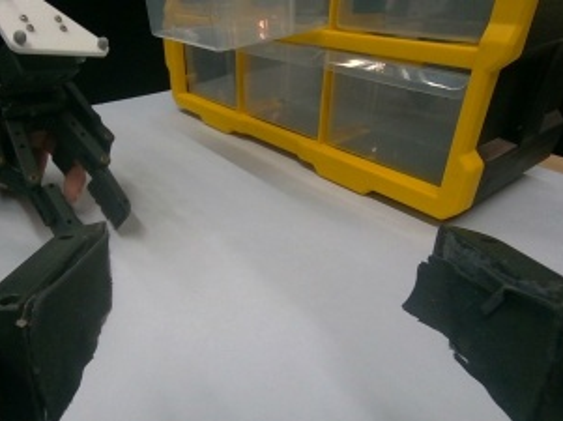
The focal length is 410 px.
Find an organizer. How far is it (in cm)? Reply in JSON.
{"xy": [404, 96], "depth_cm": 28.8}
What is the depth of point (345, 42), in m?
0.30
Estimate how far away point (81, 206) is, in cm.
34.4
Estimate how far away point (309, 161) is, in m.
0.37
